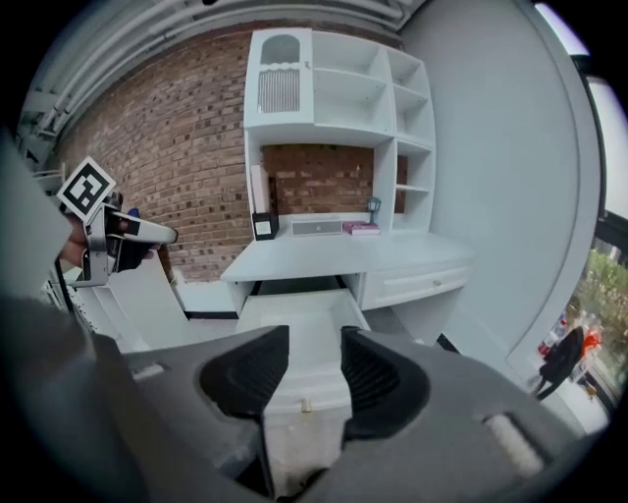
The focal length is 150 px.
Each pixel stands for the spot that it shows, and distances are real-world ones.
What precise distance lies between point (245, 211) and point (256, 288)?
569 mm

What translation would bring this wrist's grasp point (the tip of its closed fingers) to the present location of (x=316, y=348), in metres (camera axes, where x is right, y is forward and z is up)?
(0.008, 0.274, -0.226)

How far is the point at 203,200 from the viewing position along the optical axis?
32.51 inches

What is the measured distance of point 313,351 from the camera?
1.219 ft

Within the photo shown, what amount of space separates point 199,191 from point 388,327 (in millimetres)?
1708

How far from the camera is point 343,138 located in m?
0.67

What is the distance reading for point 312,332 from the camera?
432 mm

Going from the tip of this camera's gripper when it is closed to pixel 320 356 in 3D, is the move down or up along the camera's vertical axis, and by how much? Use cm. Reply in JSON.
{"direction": "down", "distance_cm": 23.5}

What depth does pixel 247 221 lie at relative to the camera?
36.57 inches

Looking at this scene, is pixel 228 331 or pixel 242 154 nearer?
pixel 242 154

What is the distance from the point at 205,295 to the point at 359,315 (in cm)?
127.5

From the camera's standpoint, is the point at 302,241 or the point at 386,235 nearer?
the point at 302,241

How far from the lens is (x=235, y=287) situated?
1.343ft

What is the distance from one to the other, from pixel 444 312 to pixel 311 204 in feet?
3.45

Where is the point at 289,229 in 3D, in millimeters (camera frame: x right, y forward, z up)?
(-152, 850, 127)

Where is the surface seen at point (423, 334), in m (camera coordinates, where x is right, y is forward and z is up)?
(0.732, 0.801, -0.569)

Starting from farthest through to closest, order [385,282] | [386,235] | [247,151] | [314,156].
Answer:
[314,156] → [386,235] → [247,151] → [385,282]

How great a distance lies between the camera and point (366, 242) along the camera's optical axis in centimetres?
60.6

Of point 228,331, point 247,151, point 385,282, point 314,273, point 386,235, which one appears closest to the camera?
point 314,273

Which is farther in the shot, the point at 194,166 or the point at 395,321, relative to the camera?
the point at 395,321

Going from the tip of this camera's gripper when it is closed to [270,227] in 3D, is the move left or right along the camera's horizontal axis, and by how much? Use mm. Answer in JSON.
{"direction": "left", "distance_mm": 196}

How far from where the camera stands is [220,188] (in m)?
0.82

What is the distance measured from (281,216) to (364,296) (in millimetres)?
670

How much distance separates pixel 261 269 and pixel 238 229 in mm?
694

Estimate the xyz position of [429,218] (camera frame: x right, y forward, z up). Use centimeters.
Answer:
(68.3, 75.7, 19.7)

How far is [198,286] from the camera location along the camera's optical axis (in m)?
1.03

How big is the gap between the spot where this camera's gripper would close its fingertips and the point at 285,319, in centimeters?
42.5
